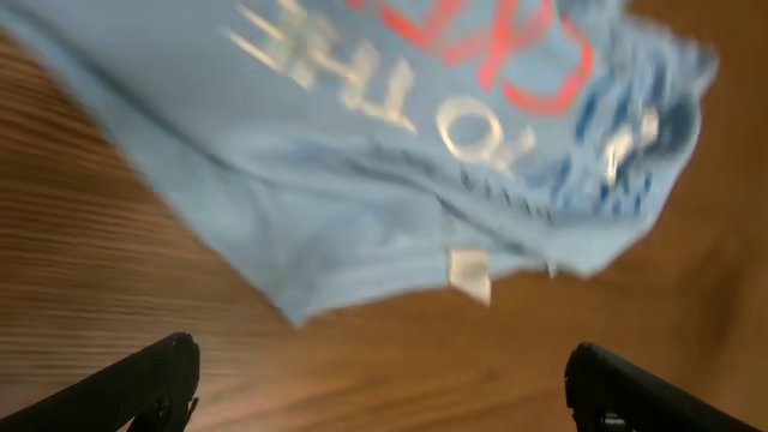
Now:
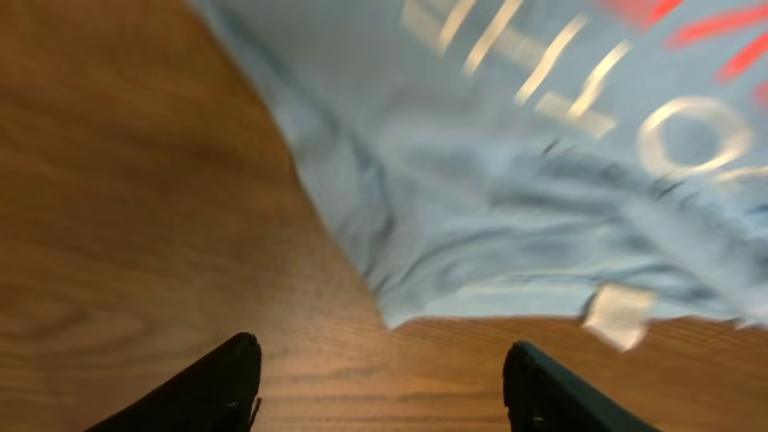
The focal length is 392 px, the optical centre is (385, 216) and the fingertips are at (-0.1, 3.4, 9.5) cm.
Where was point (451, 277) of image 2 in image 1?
[333, 265]
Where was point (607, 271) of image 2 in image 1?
[449, 239]
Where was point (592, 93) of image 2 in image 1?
[397, 99]
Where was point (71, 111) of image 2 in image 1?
out of view
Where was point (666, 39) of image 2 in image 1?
[438, 59]
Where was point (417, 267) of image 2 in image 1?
[299, 260]
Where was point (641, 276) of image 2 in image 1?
[472, 240]
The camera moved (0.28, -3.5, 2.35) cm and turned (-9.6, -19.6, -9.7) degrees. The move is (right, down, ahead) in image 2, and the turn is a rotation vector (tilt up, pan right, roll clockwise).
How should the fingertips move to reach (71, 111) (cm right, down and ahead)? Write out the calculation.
Match in image 1: out of view, so can't triangulate
Estimated depth ≈ 14.4 cm
Right of the camera ≈ -11.7 cm
Down from the camera ≈ -4.0 cm
Offset = (right, down, depth) - fingertips = (-11.7, -4.0, 14.4) - (-0.1, 3.4, 9.5) = (-11.6, -7.4, 4.9) cm
Would closing now pinch that exact spot? no
